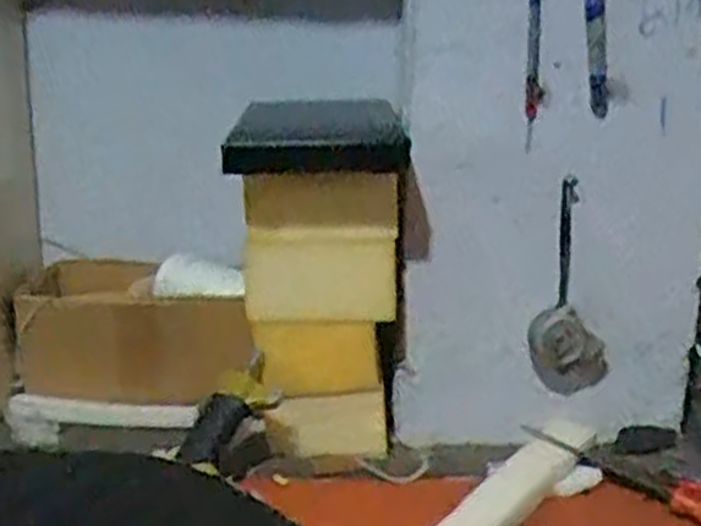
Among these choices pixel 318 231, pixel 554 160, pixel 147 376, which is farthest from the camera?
pixel 147 376

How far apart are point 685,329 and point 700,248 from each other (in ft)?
0.302

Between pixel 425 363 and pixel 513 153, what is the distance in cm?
25.3

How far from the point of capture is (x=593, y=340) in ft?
3.231

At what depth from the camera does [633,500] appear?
2.940ft

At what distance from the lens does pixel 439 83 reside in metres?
1.007

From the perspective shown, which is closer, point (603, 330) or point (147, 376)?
point (603, 330)

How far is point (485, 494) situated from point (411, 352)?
0.194 metres

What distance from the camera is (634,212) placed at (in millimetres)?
1011

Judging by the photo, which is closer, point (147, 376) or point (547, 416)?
point (547, 416)

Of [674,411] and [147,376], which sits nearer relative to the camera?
[674,411]

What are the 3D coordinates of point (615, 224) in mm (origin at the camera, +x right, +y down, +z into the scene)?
(286, -42, 1012)

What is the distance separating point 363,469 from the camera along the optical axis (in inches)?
37.93

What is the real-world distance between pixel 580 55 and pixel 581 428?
40.1cm

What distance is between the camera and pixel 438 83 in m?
1.006

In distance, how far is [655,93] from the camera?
100.1 centimetres

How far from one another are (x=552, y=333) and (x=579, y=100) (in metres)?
0.249

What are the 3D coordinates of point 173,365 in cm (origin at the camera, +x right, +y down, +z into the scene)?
(-23.4, 13.5, 125.7)

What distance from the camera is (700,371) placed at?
106.0 cm

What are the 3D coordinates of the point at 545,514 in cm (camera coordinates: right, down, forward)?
(17.9, 23.2, 86.8)

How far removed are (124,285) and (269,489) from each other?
30.7cm

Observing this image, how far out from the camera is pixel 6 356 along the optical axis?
1.044 m

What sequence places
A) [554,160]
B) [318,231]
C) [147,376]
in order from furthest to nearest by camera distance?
[147,376] → [554,160] → [318,231]
